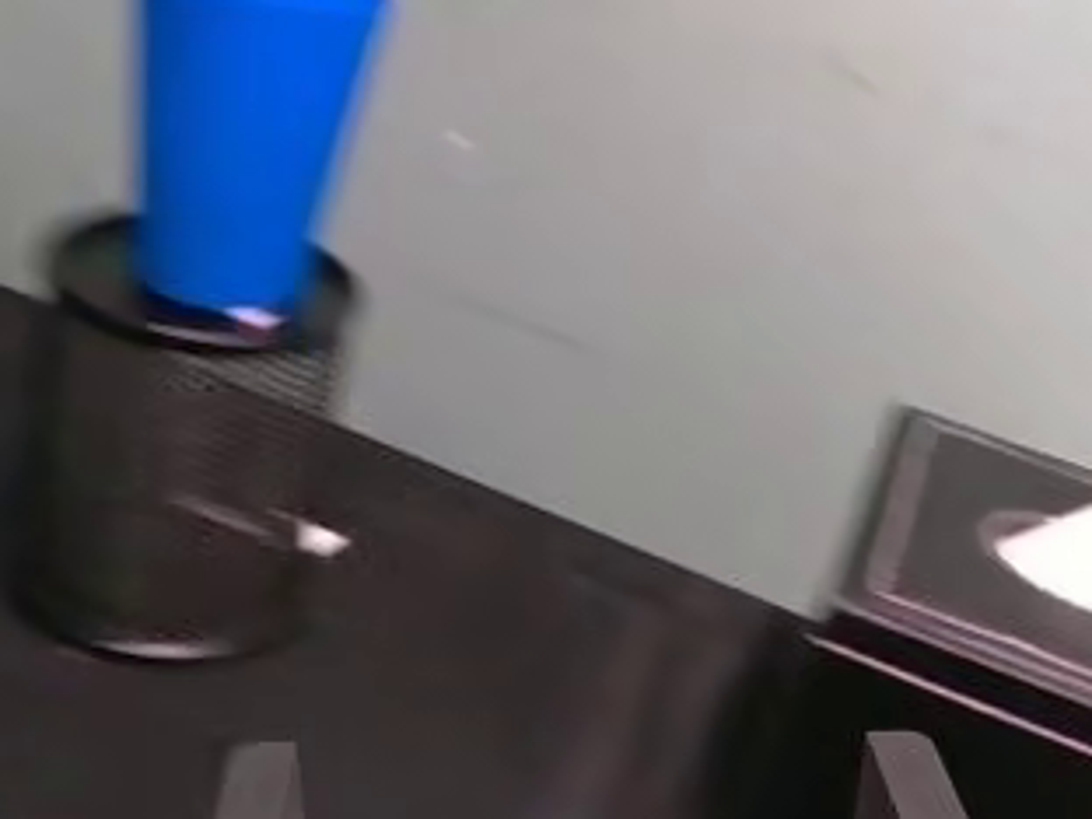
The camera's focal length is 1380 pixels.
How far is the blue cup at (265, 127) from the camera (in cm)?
33.3
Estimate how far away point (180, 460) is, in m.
0.341
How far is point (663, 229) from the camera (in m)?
0.724
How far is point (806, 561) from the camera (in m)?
0.746
